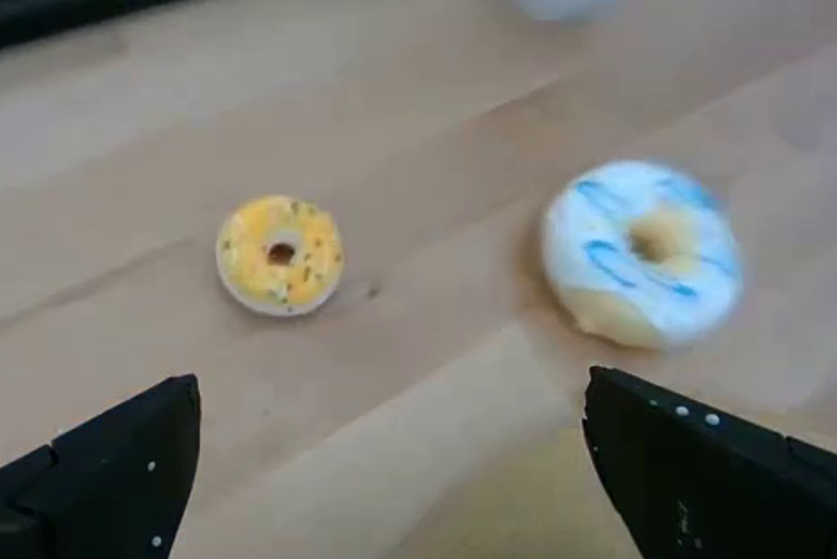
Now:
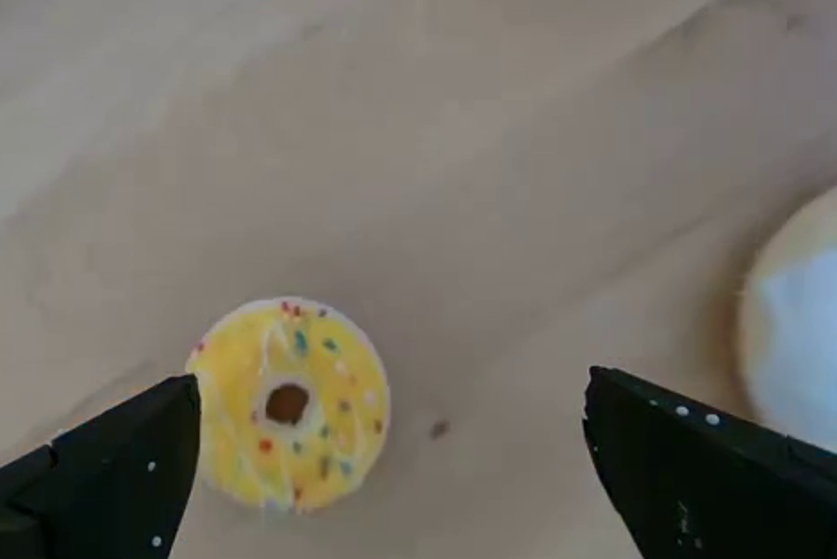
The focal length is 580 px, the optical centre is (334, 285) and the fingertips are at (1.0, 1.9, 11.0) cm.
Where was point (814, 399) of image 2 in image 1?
[573, 260]
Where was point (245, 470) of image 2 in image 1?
[258, 270]
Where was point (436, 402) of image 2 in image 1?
[370, 277]
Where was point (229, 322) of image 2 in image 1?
[254, 200]
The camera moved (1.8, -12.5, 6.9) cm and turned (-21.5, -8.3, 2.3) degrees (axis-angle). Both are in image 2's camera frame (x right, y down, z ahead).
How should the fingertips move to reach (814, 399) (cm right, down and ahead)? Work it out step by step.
Same point in image 1: (573, 260)
Lens distortion: small
Corrected for the turn = (573, 260) rotated by (21.5, 8.3, -2.3) degrees = (704, 1)
Shift in y = 1 - 399 = -398 px
Pixels from centre = 1 - 285 = -284 px
Depth = (focal length * move down - pixels from centre * move ahead) / shift = (580 * (-12.5) - (-284) * 6.9) / (-398) = (-7250 - (-1959.6)) / (-398) = -5290.4 / (-398) = 13.3 cm
Right of the camera ~ 11.2 cm
Down from the camera ~ 2.7 cm
From the fingertips = (right, down, depth) - fingertips = (11.2, 2.7, 13.3) - (1.0, 1.9, 11.0) = (10.2, 0.8, 2.3) cm
Between the fingers? no
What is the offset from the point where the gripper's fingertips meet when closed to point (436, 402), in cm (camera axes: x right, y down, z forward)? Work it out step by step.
Same point in image 1: (370, 277)
Lens distortion: small
Corrected for the turn = (370, 277) rotated by (21.5, 8.3, -2.3) degrees = (458, 41)
Shift in y = 41 - 402 = -361 px
Pixels from centre = 41 - 285 = -244 px
Depth = (focal length * move down - pixels from centre * move ahead) / shift = (580 * (-12.5) - (-244) * 6.9) / (-361) = (-7250 - (-1683.6)) / (-361) = -5566.4 / (-361) = 15.4 cm
Right of the camera = (x - centre x) * depth / focal length = (436 - 334) * 15.4 / 580 = 2.7 cm
Down from the camera = (y - centre y) * depth / focal length = (402 - 285) * 15.4 / 580 = 3.1 cm
From the fingertips = (right, down, depth) - fingertips = (2.7, 3.1, 15.4) - (1.0, 1.9, 11.0) = (1.7, 1.2, 4.4) cm
Between the fingers? no
